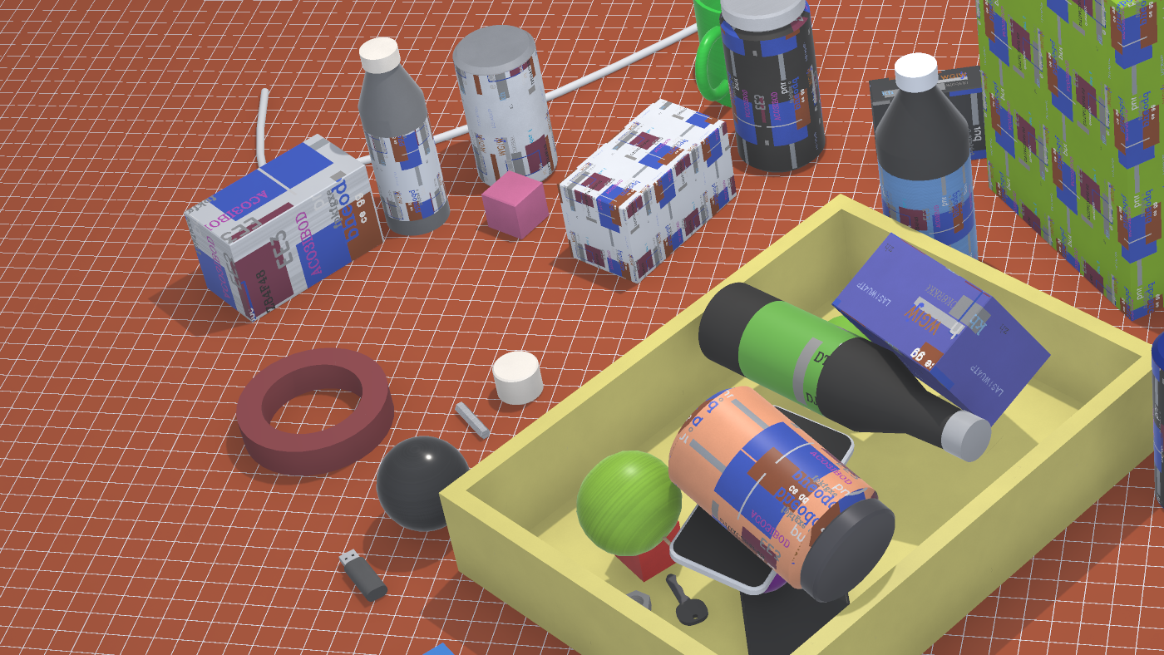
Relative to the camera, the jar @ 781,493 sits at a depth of 1.73 m.
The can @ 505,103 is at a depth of 2.17 m.
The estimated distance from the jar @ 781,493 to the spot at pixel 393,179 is 0.56 m.
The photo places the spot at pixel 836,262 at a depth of 2.05 m.
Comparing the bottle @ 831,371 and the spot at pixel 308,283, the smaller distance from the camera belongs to the bottle @ 831,371.
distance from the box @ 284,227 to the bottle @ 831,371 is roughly 0.49 m
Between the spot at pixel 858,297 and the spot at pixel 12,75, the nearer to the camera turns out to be the spot at pixel 858,297.
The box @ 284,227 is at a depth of 2.13 m.
